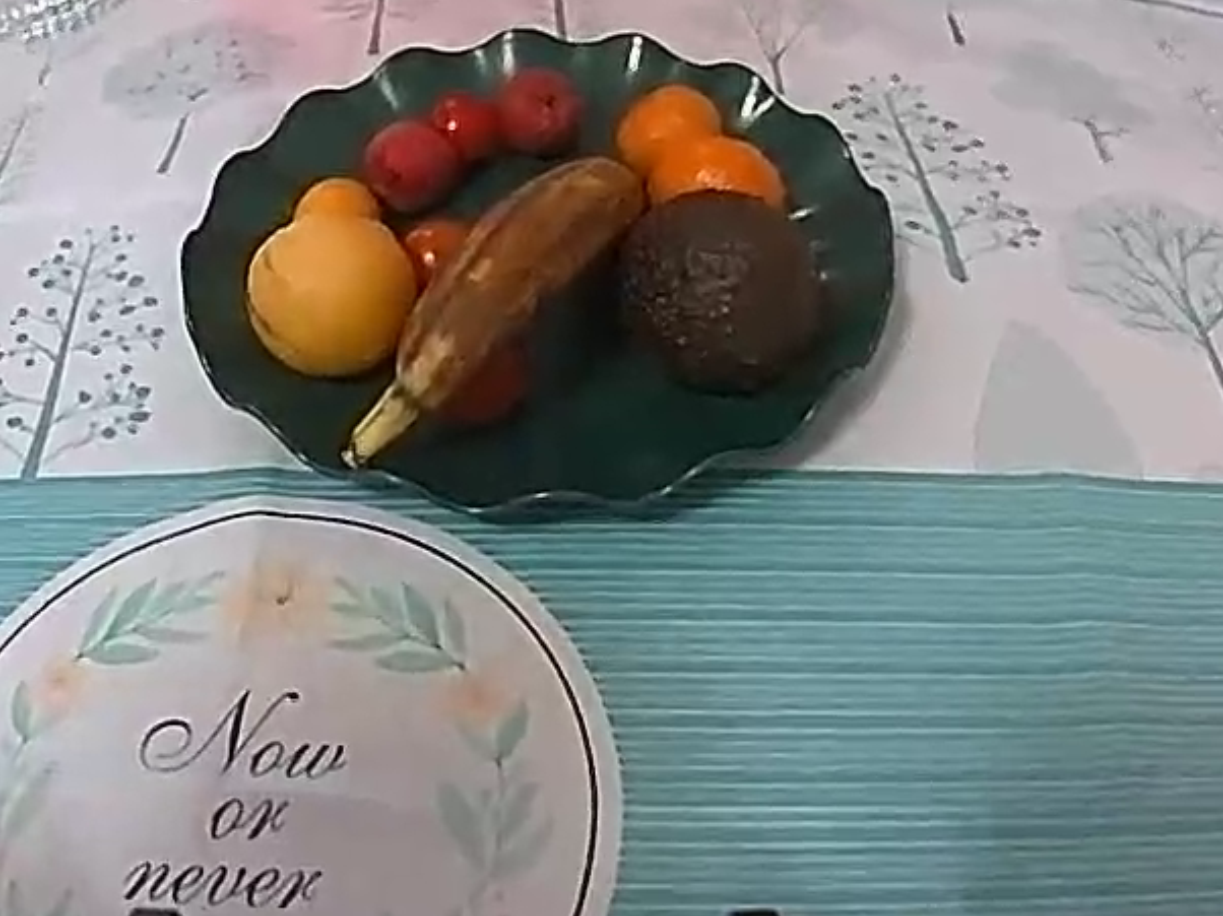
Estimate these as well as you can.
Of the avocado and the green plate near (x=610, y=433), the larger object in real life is the green plate.
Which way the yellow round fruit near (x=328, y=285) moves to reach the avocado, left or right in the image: right.
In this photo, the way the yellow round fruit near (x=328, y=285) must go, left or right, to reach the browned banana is right.
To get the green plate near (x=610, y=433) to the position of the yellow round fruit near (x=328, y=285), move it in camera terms 8.6 cm to the left, 4.5 cm up and 0.8 cm back.
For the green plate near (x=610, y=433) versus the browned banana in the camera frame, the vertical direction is down.
